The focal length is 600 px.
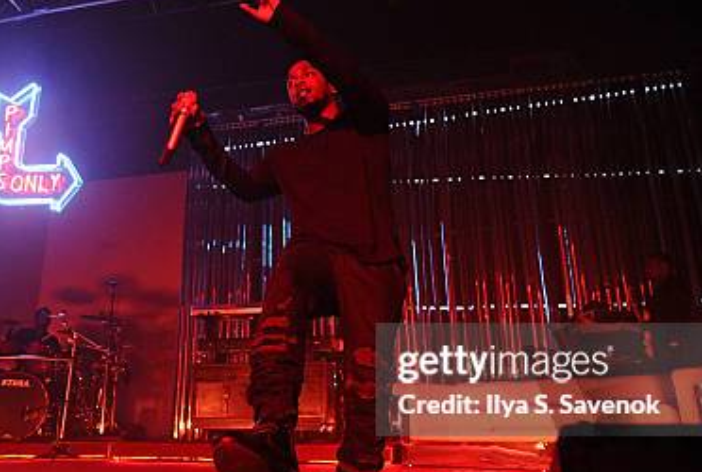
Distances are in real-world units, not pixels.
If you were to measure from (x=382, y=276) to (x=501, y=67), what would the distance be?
6492mm

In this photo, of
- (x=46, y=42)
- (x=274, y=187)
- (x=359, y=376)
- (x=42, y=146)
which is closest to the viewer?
(x=359, y=376)

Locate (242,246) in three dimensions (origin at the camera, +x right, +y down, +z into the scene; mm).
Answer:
(-1517, 145, 8198)

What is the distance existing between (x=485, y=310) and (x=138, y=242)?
4.86 meters

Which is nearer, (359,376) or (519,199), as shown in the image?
(359,376)

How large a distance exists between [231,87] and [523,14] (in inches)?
146

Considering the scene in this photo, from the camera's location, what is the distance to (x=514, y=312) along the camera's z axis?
7492 mm

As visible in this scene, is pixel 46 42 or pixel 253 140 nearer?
pixel 46 42

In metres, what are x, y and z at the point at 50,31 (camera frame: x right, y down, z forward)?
(-3.70, -2.52, 7.01)

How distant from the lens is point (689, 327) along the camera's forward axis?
221 inches

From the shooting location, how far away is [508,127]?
26.9 ft

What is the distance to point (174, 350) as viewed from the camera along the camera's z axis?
789 centimetres

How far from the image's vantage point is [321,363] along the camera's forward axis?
598 centimetres

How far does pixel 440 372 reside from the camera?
7237 millimetres

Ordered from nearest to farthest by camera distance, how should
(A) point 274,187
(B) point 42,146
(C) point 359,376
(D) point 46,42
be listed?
1. (C) point 359,376
2. (A) point 274,187
3. (D) point 46,42
4. (B) point 42,146

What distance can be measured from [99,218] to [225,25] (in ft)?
11.3

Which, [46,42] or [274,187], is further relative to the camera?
[46,42]

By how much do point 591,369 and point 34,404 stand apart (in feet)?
18.1

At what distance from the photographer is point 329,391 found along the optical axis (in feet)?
19.6

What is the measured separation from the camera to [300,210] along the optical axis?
2218 mm

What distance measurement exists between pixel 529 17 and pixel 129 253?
600 centimetres

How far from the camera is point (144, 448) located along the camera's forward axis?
17.0 ft

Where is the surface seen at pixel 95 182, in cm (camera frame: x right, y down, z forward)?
(-387, -82, 867)
